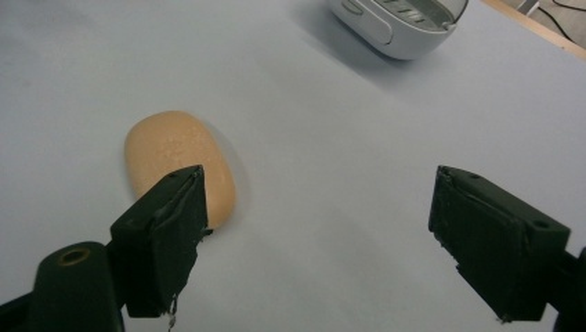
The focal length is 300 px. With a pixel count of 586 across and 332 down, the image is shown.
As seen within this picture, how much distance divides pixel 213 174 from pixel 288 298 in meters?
0.088

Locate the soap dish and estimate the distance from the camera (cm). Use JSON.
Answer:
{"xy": [401, 24], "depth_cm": 23.4}

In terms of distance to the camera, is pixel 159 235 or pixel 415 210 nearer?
pixel 159 235

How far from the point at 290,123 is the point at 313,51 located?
0.274 ft

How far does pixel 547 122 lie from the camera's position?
0.267 meters

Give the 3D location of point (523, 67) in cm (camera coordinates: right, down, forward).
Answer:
(23.0, -9.8, 29.8)

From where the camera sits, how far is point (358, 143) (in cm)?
23.6

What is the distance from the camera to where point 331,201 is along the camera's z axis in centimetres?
21.2

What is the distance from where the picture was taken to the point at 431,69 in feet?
0.924

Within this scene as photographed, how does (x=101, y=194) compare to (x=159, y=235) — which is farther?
(x=101, y=194)

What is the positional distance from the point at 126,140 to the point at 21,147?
0.077m

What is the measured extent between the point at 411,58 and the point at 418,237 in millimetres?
153

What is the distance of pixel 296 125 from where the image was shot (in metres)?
0.237

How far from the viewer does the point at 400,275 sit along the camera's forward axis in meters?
0.193

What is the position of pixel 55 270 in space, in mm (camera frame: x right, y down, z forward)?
(-46, 21, 58)

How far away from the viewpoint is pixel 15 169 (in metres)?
0.197

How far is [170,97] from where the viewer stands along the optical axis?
0.237 metres

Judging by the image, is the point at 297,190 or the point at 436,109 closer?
the point at 297,190
